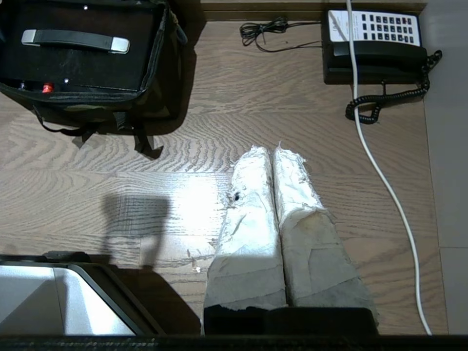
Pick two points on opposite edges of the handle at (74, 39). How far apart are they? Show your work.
Physical size ≈ 20.0 cm
Edges: (22, 35), (129, 45)
Size in pixels = sqrt((129 - 22)^2 + (45 - 35)^2) = 107 px
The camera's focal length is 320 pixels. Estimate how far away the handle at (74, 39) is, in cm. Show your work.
Depth = focal length * physical size / size in pixels = 320 * 20.0 / 107 = 59.8 cm
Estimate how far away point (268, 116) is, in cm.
70.3
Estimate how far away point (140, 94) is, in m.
0.547
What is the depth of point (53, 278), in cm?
38.4
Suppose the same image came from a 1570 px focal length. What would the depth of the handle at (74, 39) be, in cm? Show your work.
Depth = focal length * physical size / size in pixels = 1570 * 20.0 / 107 = 293.5 cm
